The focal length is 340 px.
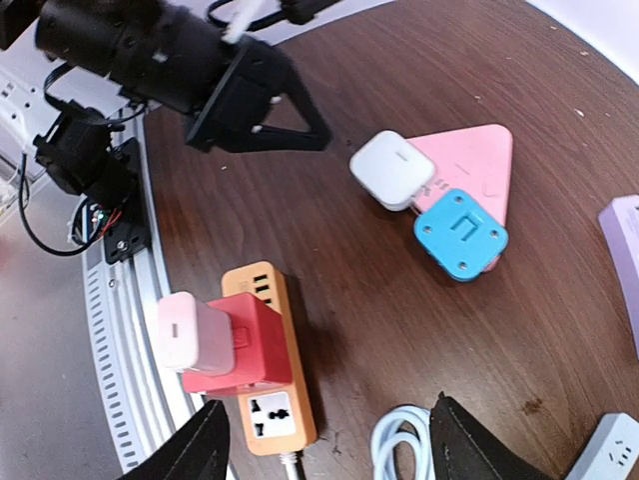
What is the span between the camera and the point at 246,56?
0.144 m

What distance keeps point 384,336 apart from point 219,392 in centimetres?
14.0

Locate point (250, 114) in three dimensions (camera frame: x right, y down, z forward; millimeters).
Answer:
(-40, -67, 172)

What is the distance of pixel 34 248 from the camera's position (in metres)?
0.415

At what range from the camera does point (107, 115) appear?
500 millimetres

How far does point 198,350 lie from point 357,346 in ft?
0.497

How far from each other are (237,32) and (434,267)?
23.9cm

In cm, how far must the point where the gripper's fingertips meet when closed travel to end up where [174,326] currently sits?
10.9

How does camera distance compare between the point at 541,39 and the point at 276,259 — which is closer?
the point at 276,259

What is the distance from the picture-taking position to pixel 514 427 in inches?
8.51

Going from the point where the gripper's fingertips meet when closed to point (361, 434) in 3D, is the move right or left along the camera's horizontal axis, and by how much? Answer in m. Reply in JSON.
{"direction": "right", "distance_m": 0.029}

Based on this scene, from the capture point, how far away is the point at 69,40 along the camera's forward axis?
116mm

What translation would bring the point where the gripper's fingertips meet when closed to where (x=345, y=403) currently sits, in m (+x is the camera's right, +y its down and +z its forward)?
(0.016, 0.081, 0.163)

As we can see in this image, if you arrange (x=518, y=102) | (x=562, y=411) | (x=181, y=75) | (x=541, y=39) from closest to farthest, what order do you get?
(x=181, y=75) → (x=562, y=411) → (x=518, y=102) → (x=541, y=39)

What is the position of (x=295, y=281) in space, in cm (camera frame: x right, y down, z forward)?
(-2.7, 4.0, 30.8)

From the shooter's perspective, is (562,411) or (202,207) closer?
(562,411)

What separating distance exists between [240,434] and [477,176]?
30.7 centimetres

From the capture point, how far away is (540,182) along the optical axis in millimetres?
299

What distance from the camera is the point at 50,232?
16.32 inches

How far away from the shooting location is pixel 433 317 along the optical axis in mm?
270

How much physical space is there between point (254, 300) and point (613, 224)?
0.329 metres

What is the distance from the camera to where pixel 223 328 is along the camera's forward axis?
0.188 metres

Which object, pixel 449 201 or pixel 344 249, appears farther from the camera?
pixel 344 249

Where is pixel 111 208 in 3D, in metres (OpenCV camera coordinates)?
(-0.271, -0.037, 0.372)

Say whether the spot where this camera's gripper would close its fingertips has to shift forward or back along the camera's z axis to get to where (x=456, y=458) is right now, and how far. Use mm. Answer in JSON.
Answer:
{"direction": "back", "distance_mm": 20}

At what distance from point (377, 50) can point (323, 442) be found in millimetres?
477

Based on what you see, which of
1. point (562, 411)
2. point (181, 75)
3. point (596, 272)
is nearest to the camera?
point (181, 75)
